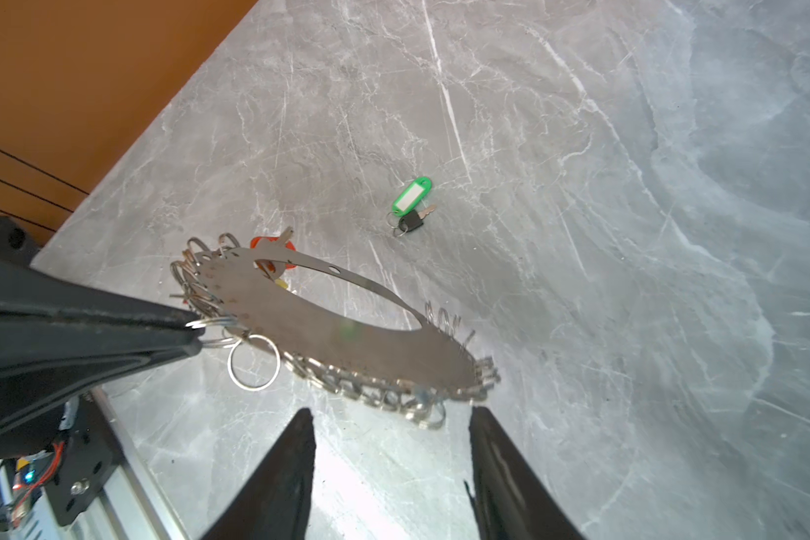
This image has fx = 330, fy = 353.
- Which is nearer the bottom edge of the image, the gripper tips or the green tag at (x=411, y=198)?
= the gripper tips
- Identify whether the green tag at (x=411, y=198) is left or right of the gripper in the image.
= right
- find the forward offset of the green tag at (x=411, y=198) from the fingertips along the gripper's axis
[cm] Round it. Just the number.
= 25
